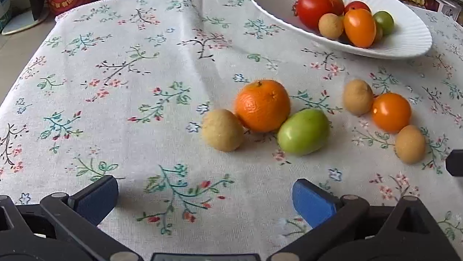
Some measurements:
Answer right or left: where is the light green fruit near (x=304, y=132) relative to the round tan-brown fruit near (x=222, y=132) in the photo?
right

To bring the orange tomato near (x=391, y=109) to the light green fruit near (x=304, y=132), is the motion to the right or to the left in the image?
left

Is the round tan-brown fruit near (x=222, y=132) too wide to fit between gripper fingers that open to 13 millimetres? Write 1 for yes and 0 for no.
1

